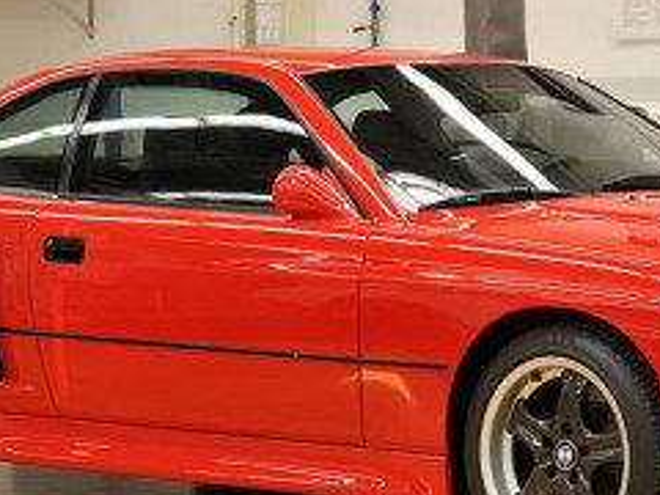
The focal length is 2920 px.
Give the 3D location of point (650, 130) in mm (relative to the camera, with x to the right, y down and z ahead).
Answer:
(889, -324, 8064)

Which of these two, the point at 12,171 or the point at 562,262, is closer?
the point at 562,262

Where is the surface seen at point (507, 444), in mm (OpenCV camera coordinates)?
(414, 459, 6807)

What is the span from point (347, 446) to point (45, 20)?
8.97 m

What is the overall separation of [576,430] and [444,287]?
1.55ft

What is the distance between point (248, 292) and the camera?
725 centimetres

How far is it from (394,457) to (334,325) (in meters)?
0.35

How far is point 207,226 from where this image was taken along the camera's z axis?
742cm

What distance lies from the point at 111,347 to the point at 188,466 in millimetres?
387

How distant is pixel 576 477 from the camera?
263 inches

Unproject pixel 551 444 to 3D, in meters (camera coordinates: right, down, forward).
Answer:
(0.51, 0.45, 6.72)

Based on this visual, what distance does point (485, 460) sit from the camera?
680 centimetres

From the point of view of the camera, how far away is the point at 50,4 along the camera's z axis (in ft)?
51.5

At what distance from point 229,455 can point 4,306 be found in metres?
0.89

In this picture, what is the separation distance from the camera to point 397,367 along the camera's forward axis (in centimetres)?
696

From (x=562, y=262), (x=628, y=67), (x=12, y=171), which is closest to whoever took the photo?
(x=562, y=262)

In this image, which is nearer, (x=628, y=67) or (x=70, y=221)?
(x=70, y=221)

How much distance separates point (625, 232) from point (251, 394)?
3.53 feet

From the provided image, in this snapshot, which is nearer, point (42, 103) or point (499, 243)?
point (499, 243)

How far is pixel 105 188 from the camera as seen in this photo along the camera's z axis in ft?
25.6

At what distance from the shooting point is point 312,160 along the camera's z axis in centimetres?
741

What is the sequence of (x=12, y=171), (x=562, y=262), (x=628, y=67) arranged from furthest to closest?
1. (x=628, y=67)
2. (x=12, y=171)
3. (x=562, y=262)

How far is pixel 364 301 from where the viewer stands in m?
7.02
